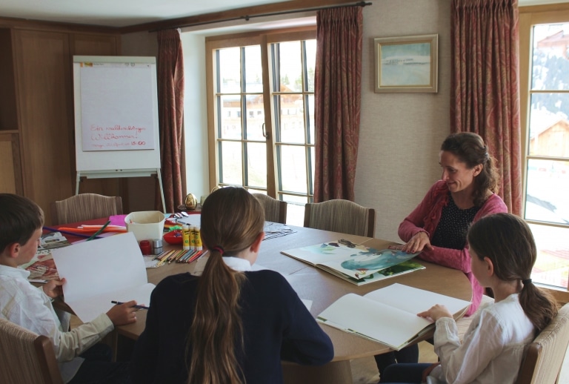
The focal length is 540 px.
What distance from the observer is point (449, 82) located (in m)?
3.60

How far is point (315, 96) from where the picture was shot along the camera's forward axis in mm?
4145

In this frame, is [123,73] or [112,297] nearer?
[112,297]

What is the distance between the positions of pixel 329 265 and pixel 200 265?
2.32 feet

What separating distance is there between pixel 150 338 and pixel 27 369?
357 millimetres

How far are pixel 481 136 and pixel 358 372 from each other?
1.64 metres

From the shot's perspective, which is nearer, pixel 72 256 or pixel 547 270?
pixel 72 256

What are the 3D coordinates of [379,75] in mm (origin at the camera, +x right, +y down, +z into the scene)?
(678, -826, 3871)

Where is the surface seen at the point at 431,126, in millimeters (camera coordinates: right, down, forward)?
(1007, -449, 3723)

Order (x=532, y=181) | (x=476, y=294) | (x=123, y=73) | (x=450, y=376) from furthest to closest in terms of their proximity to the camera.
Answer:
(x=123, y=73) > (x=532, y=181) > (x=476, y=294) > (x=450, y=376)

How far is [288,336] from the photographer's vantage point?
128cm

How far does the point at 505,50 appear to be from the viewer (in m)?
3.28

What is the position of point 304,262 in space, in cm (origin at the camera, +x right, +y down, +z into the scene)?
(8, 29, 224)

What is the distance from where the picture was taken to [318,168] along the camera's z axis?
418 centimetres

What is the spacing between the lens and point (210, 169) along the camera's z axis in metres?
5.54

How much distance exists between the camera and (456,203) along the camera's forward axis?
2.45 meters

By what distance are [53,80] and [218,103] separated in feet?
5.26

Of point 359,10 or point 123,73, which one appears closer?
point 359,10

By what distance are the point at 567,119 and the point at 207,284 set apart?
2.93 metres

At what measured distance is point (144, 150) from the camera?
16.6ft

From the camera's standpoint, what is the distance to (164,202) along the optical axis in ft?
16.9

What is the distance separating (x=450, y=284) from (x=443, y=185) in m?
0.68

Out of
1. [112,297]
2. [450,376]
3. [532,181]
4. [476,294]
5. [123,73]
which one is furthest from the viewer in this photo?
[123,73]
